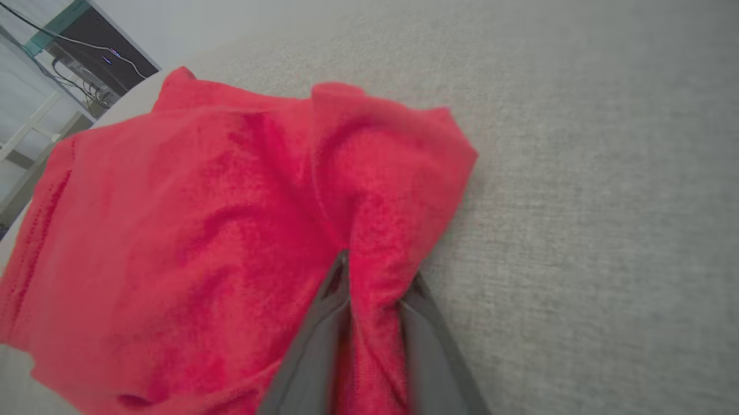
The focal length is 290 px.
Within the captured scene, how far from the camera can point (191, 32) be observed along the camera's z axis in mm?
727

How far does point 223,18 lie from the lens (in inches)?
26.26

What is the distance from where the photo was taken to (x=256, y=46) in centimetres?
26.7

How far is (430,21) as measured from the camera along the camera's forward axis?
153mm

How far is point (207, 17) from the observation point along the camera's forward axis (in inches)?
26.32
